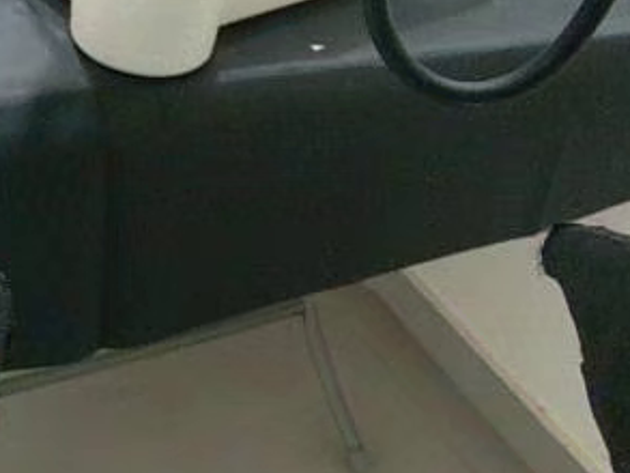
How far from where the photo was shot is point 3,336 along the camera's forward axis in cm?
9.7

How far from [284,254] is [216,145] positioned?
2.70 inches

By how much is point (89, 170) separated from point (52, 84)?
0.031m

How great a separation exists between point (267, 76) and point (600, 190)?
242 mm

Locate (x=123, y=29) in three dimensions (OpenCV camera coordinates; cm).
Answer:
(-6.4, -6.9, 28.6)

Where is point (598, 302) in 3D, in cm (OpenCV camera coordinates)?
(3.1, 0.7, 10.0)

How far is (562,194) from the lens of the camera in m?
0.468

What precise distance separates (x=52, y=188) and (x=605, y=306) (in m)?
0.224

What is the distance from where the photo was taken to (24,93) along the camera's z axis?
280mm

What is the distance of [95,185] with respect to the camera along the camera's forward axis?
296 mm

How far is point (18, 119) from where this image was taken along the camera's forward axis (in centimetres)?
27.7

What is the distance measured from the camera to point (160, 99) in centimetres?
29.9

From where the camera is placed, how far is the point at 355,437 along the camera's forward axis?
3.455ft

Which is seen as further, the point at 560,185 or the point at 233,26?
the point at 560,185

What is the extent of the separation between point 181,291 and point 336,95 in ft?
0.320

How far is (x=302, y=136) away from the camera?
337 mm

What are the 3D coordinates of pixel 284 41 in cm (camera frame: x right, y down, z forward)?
(-1.2, -7.5, 33.7)

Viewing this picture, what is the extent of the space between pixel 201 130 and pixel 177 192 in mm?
24

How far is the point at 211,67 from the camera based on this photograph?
1.027ft
